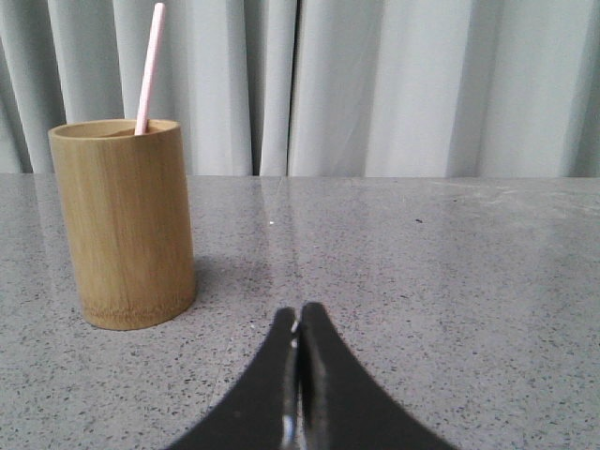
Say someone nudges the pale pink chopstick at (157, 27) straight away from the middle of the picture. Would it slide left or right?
left
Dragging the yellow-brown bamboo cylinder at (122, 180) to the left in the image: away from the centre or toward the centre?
away from the centre
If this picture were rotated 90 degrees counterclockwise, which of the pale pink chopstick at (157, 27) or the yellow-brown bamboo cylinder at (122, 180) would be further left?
the pale pink chopstick
